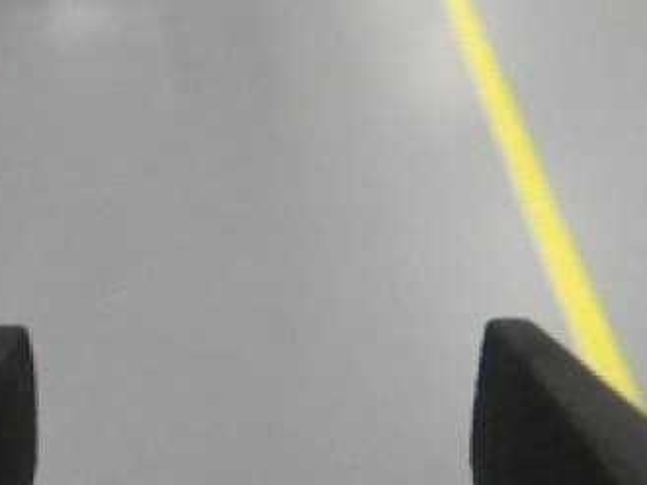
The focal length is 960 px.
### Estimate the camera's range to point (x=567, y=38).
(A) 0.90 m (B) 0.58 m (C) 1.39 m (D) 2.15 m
(D)

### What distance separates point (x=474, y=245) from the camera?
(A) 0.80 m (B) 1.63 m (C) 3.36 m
(B)

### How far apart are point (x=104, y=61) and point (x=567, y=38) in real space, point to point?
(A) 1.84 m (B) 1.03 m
(B)

